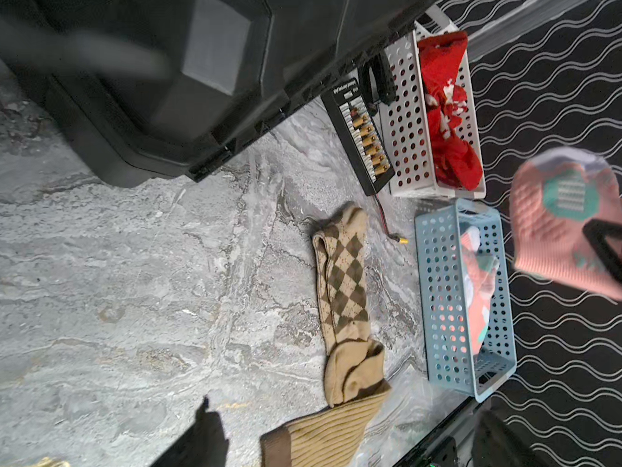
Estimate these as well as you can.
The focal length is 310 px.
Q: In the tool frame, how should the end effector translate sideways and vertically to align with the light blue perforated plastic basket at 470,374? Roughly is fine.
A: 18 cm to the right, then 27 cm down
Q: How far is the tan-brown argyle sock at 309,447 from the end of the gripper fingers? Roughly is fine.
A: 28 cm
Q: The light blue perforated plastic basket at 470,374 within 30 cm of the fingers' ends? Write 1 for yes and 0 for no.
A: 0
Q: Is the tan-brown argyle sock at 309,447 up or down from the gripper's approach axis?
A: down
